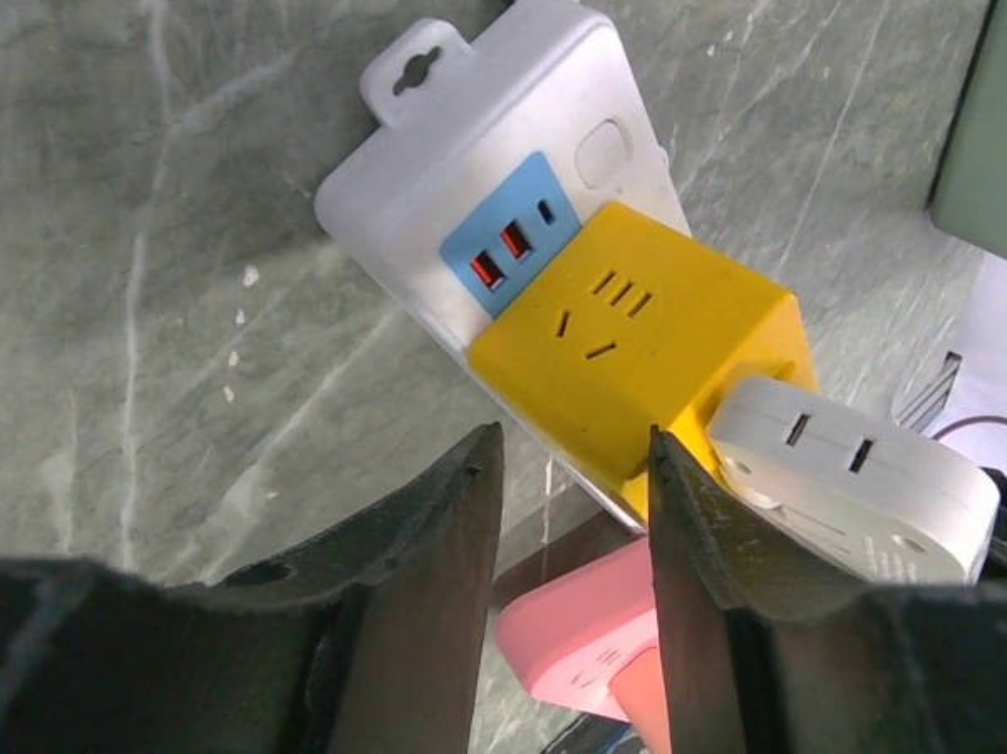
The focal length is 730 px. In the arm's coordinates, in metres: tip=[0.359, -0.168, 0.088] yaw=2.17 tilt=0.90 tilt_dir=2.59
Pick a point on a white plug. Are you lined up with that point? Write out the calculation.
White plug: pixel (855, 485)
Spot straight below the gripper: (367, 319)
Gap right in the picture ≈ 0.022 m
Gap up in the picture ≈ 0.003 m
Picture right, in the arm's axes = (cos(yaw), sin(yaw)) = (cos(2.17), sin(2.17)) = (-0.564, 0.826)
Picture up, in the arm's axes = (-sin(yaw), cos(yaw)) = (-0.826, -0.564)
Move = gap right · picture right + gap up · picture up = 0.022 · (-0.564, 0.826) + 0.003 · (-0.826, -0.564) = (-0.015, 0.016) m
New position = tip + move = (0.359, -0.168) + (-0.015, 0.016) = (0.344, -0.152) m
Distance to move = √((-0.015)² + 0.016²) = 0.022 m
Lined up (within 0.02 m)? 0.022 ≥ 0.02, so no
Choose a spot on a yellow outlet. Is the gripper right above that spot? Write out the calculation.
Yellow outlet: pixel (644, 322)
Spot straight below the gripper: (367, 319)
Gap right in the picture ≈ 0.029 m
Gap up in the picture ≈ 0.013 m
Picture right, in the arm's axes = (cos(yaw), sin(yaw)) = (cos(2.17), sin(2.17)) = (-0.564, 0.826)
Picture up, in the arm's axes = (-sin(yaw), cos(yaw)) = (-0.826, -0.564)
Move = gap right · picture right + gap up · picture up = 0.029 · (-0.564, 0.826) + 0.013 · (-0.826, -0.564) = (-0.027, 0.017) m
New position = tip + move = (0.359, -0.168) + (-0.027, 0.017) = (0.332, -0.151) m
Distance to move = √((-0.027)² + 0.017²) = 0.032 m
Lined up (within 0.02 m)? 0.032 ≥ 0.02, so no
